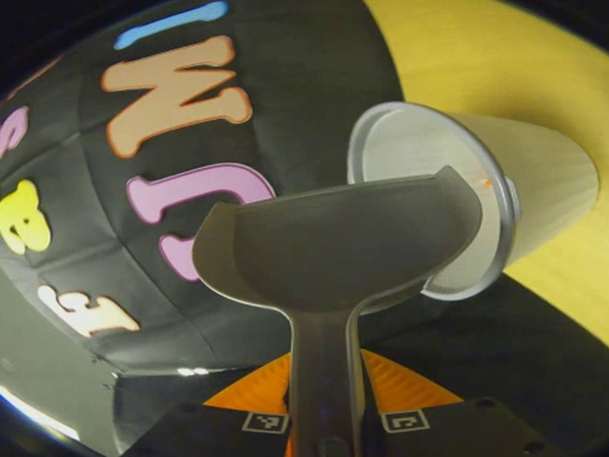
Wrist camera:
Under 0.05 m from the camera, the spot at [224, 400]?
no
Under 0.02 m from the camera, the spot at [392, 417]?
no
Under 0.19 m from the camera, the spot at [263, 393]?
yes
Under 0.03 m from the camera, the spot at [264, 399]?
no
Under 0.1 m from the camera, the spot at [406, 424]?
yes
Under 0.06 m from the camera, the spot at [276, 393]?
no
